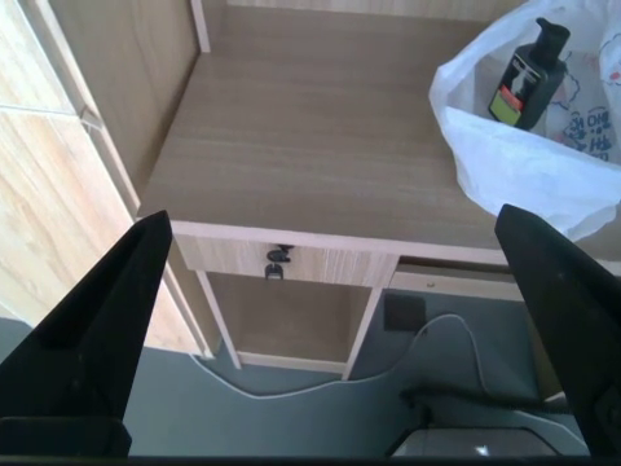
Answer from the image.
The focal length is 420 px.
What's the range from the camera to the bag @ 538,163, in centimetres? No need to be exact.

approx. 45 centimetres

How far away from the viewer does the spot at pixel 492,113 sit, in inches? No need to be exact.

approx. 24 inches

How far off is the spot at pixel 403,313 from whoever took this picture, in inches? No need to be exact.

approx. 48 inches

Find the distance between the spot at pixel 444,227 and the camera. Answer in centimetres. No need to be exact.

approx. 51 centimetres

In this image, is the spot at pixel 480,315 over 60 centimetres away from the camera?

yes

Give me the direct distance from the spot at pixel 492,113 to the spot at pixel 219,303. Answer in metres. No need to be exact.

approx. 0.54 metres

